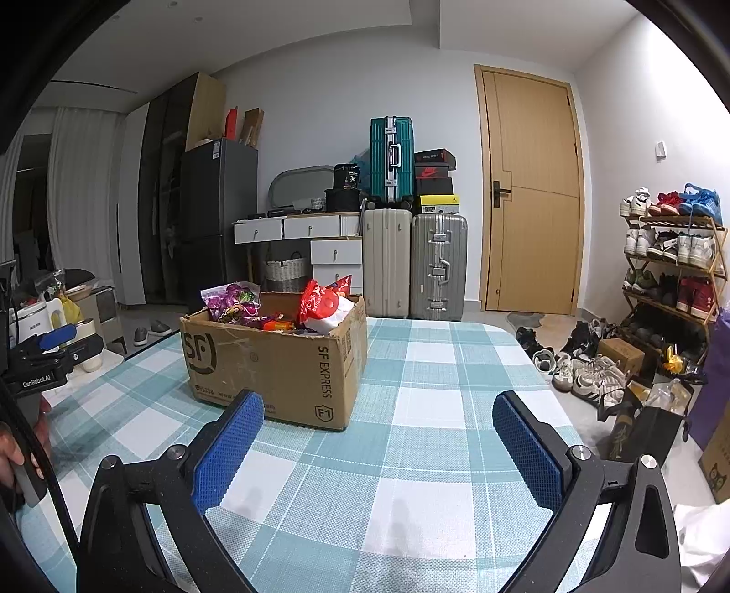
**Question:** Camera-to-point at (593, 205) range?
**Answer:** Depth: 1.72 meters.

**Question:** What's the range from the camera to the point at (555, 236)?
**Answer:** Close to 1.92 meters.

**Question:** Is the point at (211, 173) set back farther from the camera than the point at (520, 197)? Reply YES or NO.
**Answer:** NO.

